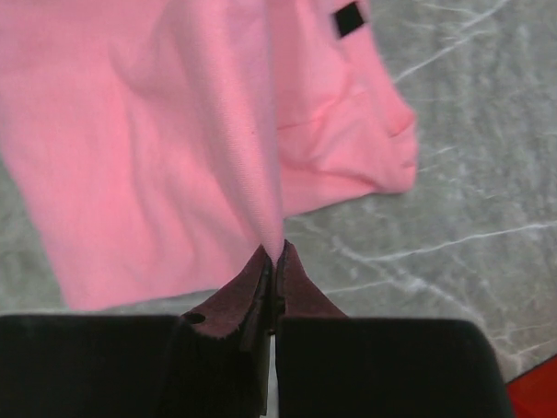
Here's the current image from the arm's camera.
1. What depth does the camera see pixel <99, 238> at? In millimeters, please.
210 mm
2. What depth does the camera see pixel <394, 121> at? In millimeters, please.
249 mm
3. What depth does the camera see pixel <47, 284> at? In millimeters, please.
225 mm
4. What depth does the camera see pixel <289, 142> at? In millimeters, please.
231 mm
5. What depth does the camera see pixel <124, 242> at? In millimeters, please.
214 mm
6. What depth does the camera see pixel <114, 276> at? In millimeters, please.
219 mm
